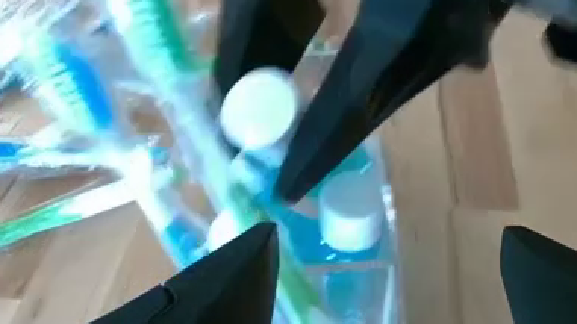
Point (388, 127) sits 13 inches from the camera.
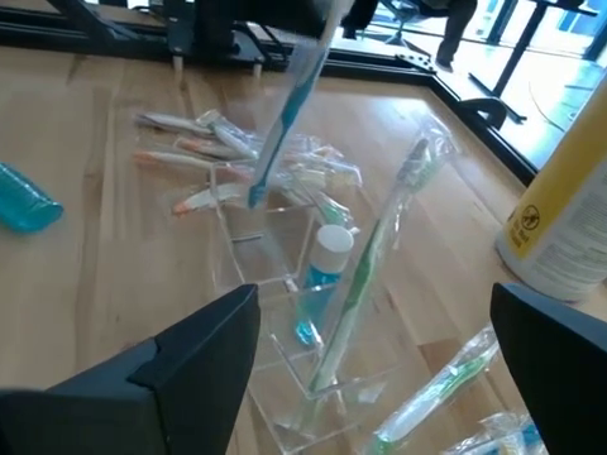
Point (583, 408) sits 3 inches from the camera.
